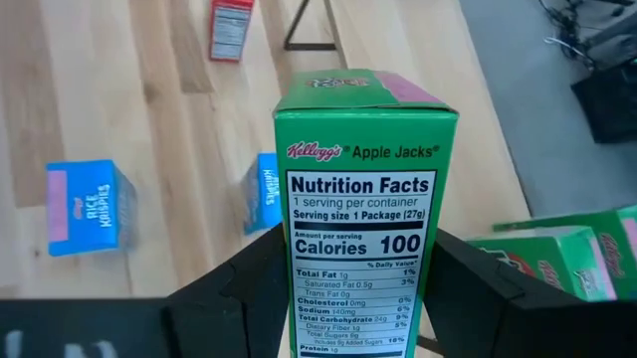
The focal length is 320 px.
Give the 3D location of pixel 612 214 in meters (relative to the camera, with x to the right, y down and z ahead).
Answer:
(0.232, 0.027, 0.256)

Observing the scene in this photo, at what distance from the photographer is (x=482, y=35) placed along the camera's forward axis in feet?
6.715

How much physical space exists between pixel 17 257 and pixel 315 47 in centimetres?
45.1

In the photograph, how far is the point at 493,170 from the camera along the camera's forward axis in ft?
1.245

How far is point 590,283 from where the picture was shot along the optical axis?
0.220m

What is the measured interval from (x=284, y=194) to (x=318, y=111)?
0.074 ft

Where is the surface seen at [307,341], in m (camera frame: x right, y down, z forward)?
(-0.005, 0.051, 0.102)

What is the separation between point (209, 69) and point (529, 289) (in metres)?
0.456

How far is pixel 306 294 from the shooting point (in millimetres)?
94

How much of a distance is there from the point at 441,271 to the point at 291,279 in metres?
0.041

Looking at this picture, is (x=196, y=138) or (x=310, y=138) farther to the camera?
(x=196, y=138)

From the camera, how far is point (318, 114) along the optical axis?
0.075 metres

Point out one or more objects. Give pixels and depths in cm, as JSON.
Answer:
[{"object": "green cereal box", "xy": [363, 189], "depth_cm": 8.2}]

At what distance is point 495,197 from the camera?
0.371 meters

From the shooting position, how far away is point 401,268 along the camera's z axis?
0.091 m

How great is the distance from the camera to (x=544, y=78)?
2.210m

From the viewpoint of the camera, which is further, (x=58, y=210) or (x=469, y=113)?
(x=469, y=113)

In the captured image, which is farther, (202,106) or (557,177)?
(557,177)
